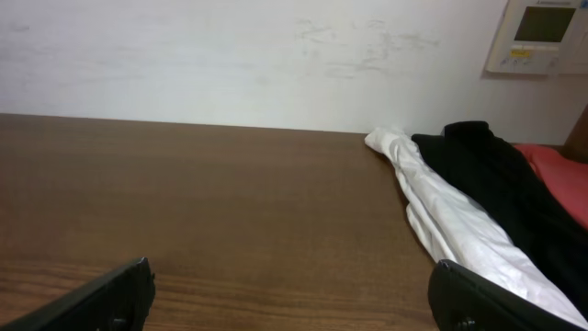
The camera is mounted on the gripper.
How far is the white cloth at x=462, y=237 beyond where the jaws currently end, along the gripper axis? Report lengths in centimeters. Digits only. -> 18.1
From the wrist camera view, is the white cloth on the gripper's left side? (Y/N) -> N.
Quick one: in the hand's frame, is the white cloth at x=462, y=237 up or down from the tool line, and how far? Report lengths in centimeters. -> down: 12.8
